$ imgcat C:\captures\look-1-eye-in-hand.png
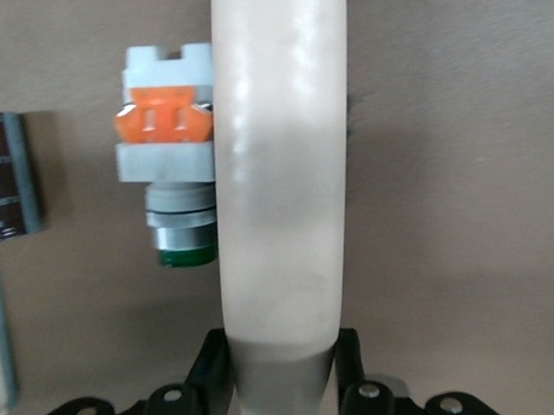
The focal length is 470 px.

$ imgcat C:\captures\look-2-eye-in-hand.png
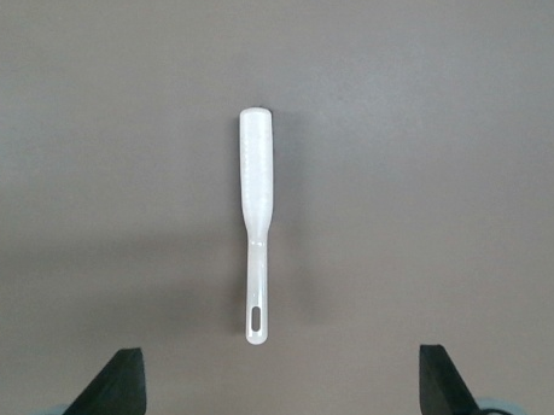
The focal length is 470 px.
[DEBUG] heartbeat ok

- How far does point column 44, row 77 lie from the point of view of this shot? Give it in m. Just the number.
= 0.603
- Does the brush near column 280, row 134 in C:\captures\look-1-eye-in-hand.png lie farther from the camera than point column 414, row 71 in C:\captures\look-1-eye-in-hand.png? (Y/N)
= N
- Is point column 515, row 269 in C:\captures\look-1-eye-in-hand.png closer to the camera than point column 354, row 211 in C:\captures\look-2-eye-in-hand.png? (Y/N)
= Y
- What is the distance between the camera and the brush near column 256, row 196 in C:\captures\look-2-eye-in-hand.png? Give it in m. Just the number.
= 0.566
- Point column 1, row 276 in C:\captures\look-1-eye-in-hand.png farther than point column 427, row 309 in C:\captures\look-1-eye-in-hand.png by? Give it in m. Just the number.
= 0.042
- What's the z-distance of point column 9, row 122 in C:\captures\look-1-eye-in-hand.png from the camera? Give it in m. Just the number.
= 0.200
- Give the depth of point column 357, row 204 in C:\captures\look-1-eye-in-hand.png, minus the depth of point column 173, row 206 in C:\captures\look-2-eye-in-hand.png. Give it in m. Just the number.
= -0.432
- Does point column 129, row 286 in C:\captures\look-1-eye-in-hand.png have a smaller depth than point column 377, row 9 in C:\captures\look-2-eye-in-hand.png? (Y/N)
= Y
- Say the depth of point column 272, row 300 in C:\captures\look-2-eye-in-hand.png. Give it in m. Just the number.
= 0.626
